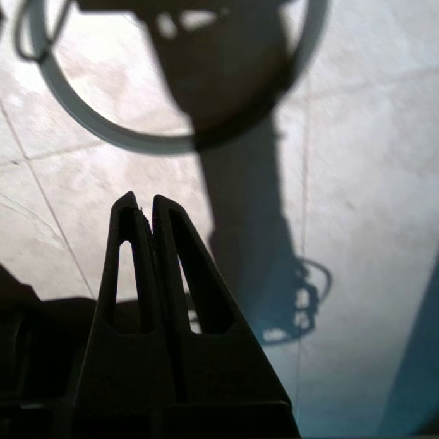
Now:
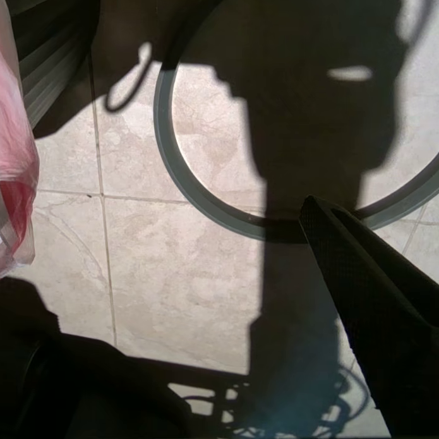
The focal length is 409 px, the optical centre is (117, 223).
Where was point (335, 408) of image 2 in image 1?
[303, 292]
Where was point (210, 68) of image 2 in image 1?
[73, 3]
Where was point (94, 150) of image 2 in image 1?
[3, 118]
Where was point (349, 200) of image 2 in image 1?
[242, 95]
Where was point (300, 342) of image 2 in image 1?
[250, 241]
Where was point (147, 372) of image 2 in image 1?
[130, 314]
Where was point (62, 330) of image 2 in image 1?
[41, 297]
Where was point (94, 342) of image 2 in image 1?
[73, 300]
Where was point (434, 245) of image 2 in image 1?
[330, 114]
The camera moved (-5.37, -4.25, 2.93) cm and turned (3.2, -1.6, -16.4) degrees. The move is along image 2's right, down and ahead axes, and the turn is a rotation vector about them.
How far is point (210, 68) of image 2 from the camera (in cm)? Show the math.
In image 1: (73, 3)
Lens distortion: small
With the camera's turn undone = (73, 3) rotated by (-3.2, 1.6, 16.4) degrees = (144, 30)
Disparity in x = 144 - 210 = -66 px
Pixels from centre = 144 - 117 = 27 px
Depth = (focal length · move right - pixels from centre · move ahead) / disparity = (409 · (-5.37) - 27 · 2.93) / (-66) = (-2196.33 - 79.11) / (-66) = -2275.44 / (-66) = 34.5 cm
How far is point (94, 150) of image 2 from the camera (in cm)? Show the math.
In image 1: (3, 118)
Lens distortion: small
With the camera's turn undone = (3, 118) rotated by (-3.2, 1.6, 16.4) degrees = (47, 117)
Disparity in x = 47 - 94 = -47 px
Pixels from centre = 47 - 117 = -70 px
Depth = (focal length · move right - pixels from centre · move ahead) / disparity = (409 · (-5.37) - (-70) · 2.93) / (-47) = (-2196.33 - (-205.1)) / (-47) = -1991.23 / (-47) = 42.4 cm
